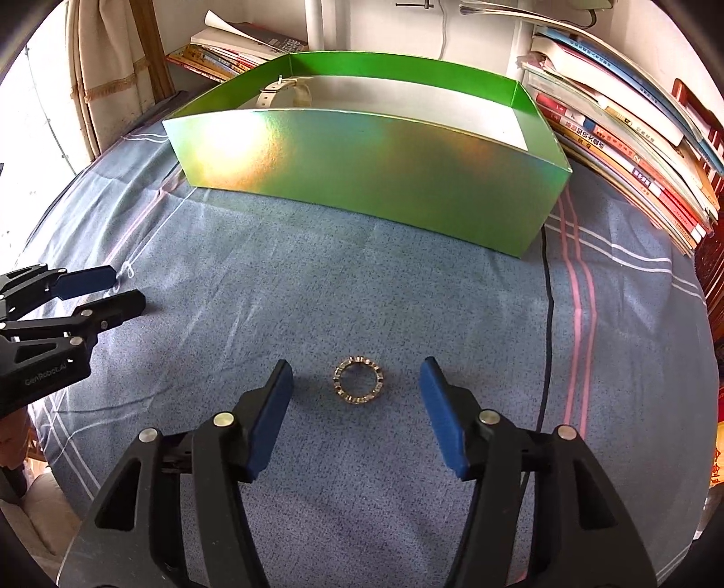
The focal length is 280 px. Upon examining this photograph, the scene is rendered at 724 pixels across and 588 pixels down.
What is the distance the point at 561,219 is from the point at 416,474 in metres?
0.216

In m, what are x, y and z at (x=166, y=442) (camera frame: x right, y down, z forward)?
(-0.056, 0.044, 0.059)

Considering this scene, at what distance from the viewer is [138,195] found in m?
0.214

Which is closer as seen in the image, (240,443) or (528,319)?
(240,443)

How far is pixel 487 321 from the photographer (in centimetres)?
13.9

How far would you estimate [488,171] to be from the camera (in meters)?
0.119

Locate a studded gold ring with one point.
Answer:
[357, 379]

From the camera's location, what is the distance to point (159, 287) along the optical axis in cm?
15.5

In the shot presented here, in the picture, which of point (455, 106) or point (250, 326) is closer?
point (250, 326)

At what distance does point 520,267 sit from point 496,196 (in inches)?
2.11

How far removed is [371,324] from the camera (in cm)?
14.1

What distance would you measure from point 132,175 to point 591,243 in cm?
49.6

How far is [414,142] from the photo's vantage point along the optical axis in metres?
0.121

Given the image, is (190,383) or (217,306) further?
(217,306)

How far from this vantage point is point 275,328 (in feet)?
0.459

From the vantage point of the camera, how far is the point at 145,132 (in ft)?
1.077

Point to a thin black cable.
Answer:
(550, 326)

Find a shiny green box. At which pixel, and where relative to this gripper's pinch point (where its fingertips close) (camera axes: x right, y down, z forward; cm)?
[362, 168], offset (0.1, -10.7, 1.7)

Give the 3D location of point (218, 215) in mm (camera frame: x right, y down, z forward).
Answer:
(-106, -60, 187)

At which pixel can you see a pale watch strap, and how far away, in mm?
(285, 93), 207 mm

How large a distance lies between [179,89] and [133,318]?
574 millimetres
